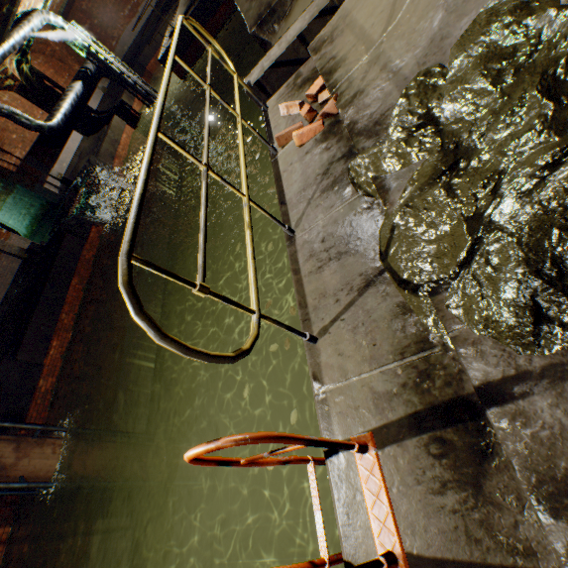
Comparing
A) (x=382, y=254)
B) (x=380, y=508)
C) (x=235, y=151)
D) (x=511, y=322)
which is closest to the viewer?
(x=511, y=322)

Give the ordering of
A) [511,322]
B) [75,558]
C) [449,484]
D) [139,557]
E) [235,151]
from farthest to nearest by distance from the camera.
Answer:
[235,151] → [139,557] → [75,558] → [449,484] → [511,322]

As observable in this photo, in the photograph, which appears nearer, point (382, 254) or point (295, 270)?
point (382, 254)

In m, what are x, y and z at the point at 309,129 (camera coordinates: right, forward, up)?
(0.24, 3.01, 1.49)

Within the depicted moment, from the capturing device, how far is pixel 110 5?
20.7 metres

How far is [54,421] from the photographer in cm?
878

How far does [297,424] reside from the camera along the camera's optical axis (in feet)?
27.1

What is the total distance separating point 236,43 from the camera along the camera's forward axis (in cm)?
1359

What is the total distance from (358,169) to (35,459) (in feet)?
28.2

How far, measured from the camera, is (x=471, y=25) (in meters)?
1.73

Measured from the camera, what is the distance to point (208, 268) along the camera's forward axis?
543 inches

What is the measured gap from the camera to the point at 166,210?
16.6 m

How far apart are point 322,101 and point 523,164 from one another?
2.29 meters

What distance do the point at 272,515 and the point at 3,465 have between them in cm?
584

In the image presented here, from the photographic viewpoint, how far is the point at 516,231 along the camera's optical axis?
1.17m

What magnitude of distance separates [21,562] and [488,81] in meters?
11.6

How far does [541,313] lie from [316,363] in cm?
118

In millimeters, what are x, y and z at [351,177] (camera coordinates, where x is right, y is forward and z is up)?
(506, 2405, 808)

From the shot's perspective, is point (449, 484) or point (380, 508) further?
point (380, 508)

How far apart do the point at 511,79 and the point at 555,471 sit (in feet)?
5.55

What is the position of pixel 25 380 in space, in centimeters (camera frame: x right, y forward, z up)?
(-722, 861, -267)

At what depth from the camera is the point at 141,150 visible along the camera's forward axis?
17.4 m

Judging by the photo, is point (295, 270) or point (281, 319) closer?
point (295, 270)
